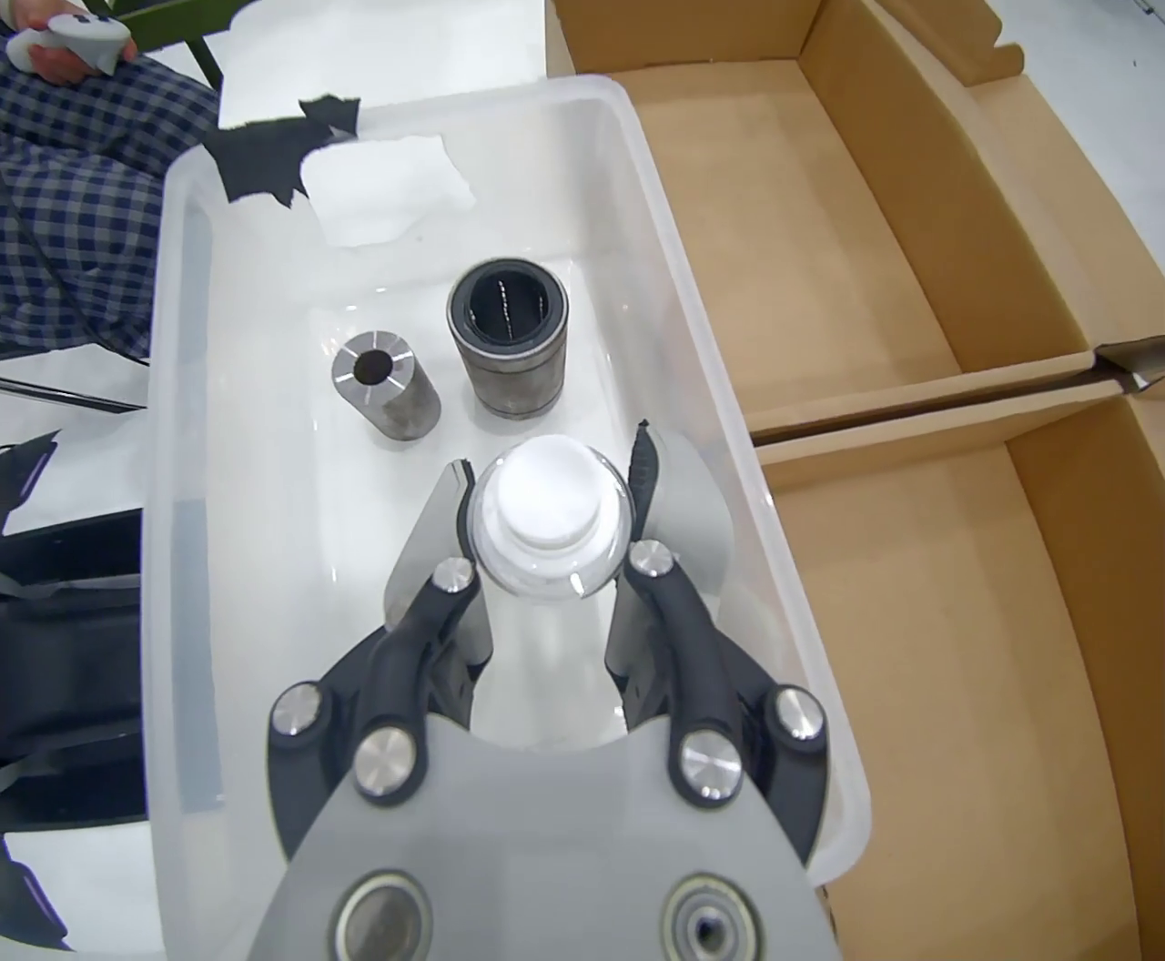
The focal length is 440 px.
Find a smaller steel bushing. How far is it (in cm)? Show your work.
Location: (385, 386)
Endpoints: (361, 413), (415, 360)
Span in pixels = sqrt((415 - 361)^2 + (413 - 360)^2) = 76 px
Physical span: about 3.4 cm
Distance = focal length * physical span / span in pixels = 440 * 3.4 / 76 = 19.7 cm
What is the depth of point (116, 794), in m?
0.389
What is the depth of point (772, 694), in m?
0.071
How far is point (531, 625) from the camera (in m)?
0.217
